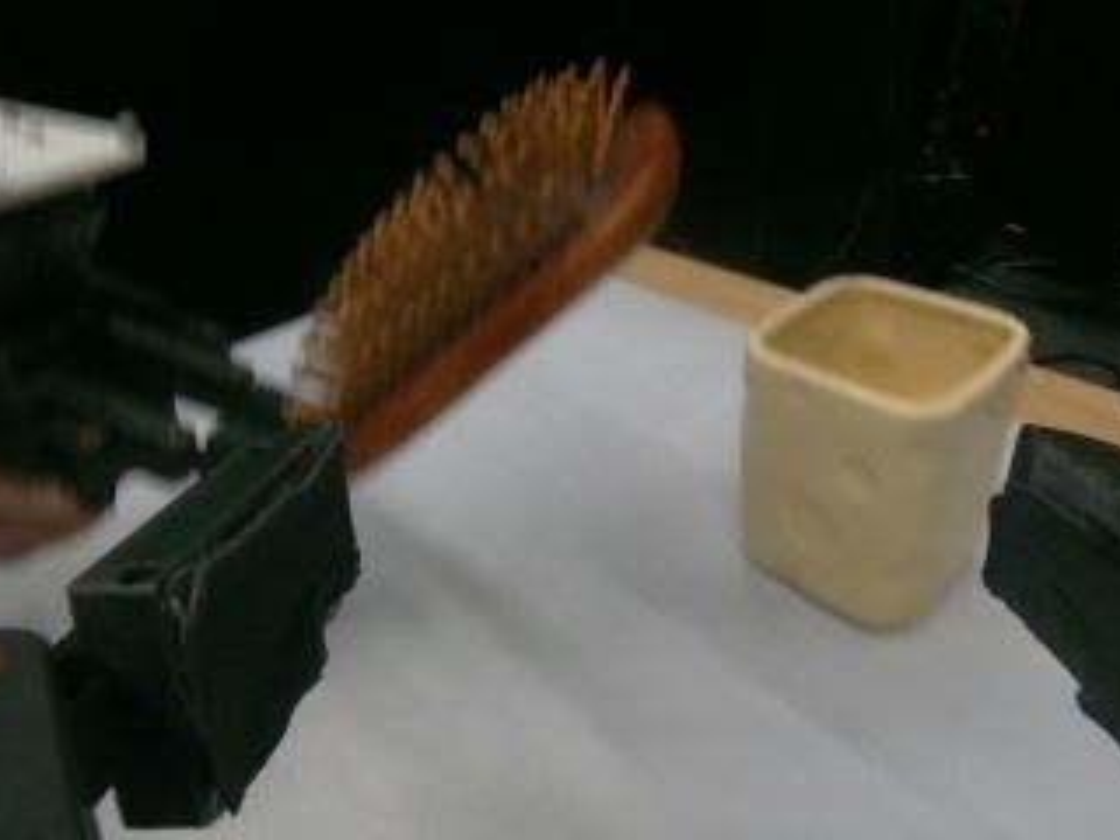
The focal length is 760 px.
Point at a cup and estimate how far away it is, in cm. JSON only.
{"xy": [887, 362], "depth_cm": 31.9}
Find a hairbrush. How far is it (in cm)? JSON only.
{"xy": [530, 253], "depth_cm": 17.8}
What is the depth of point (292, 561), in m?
0.078
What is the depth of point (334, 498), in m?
0.087
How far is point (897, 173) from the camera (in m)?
1.466
